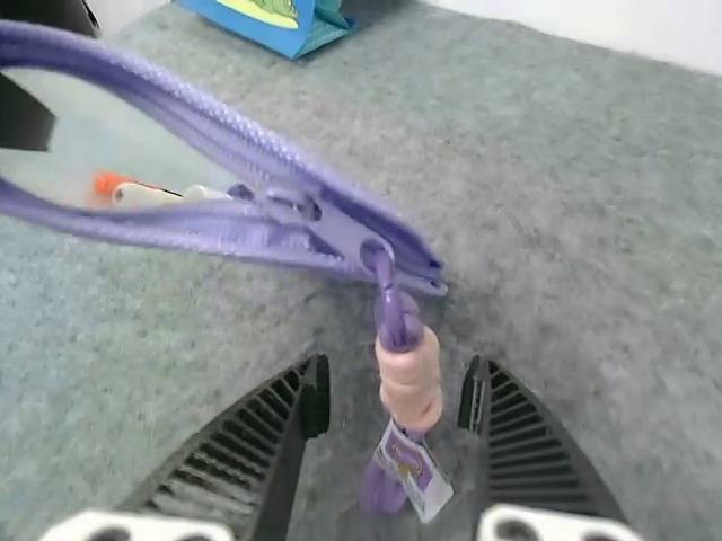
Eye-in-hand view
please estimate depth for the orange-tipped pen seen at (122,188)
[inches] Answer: Depth: 7.1 inches.
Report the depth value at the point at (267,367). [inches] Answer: Roughly 10.7 inches from the viewpoint.
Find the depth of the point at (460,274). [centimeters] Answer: Its depth is about 29.4 centimeters.
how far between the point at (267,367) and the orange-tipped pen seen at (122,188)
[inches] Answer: Around 4.9 inches.
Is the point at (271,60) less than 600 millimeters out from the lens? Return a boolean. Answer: true
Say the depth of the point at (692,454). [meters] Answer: That's 0.221 meters.
